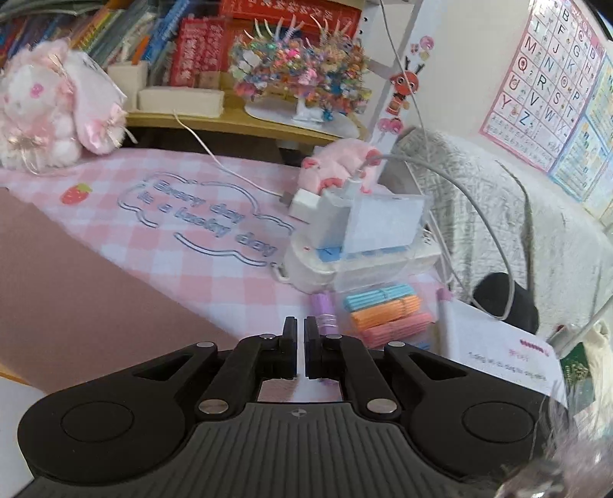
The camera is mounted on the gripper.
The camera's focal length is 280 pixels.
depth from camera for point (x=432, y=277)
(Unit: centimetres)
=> I'd say 27 cm.
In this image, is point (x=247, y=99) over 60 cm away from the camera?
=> No.
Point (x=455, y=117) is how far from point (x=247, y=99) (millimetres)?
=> Straight line: 591 mm.
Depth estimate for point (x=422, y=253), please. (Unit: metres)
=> It's 0.26 m away.
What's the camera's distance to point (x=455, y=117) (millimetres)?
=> 633 mm, roughly.
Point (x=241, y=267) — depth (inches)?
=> It's 9 in away.
